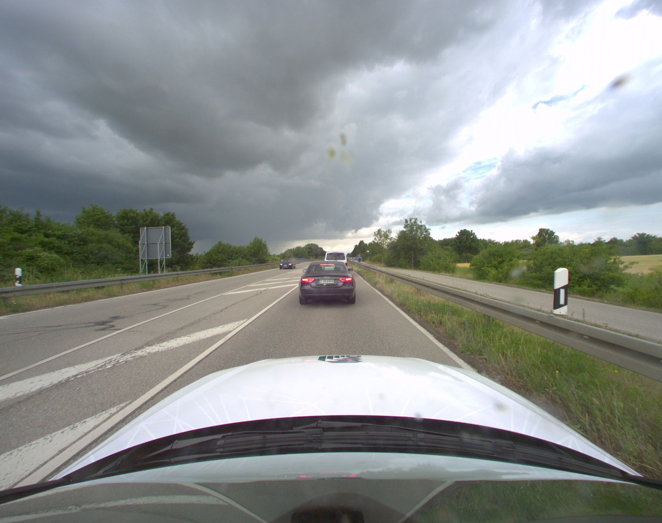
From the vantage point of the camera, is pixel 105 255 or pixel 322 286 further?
pixel 105 255

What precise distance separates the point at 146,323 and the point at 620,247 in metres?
114

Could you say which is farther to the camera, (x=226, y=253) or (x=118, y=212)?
(x=226, y=253)

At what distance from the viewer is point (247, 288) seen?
44.1ft

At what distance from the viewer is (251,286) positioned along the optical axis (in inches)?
577

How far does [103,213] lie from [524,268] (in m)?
38.5

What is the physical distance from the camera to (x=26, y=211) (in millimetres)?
20087

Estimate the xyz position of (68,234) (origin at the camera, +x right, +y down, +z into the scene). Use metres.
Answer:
(-20.39, -2.09, 20.91)

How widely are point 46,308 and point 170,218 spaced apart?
2627cm

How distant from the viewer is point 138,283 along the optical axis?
1351cm

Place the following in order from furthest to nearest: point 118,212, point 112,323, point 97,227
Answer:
point 118,212, point 97,227, point 112,323

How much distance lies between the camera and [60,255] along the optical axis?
64.0 feet

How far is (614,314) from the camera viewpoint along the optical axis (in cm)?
646

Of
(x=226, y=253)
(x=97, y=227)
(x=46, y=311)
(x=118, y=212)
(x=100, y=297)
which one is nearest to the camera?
(x=46, y=311)

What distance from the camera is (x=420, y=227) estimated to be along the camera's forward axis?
95.0 ft

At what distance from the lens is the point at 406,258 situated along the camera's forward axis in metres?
33.4

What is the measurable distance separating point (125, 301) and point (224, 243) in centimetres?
3628

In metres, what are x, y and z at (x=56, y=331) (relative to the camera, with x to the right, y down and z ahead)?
(-5.86, 1.47, 5.78)

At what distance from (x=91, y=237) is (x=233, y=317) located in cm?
2480

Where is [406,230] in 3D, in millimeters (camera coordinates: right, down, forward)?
(9253, -3731, 31630)

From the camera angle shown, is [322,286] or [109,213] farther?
[109,213]

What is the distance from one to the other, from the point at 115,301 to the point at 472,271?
2136 cm

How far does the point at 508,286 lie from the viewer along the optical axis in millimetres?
12420
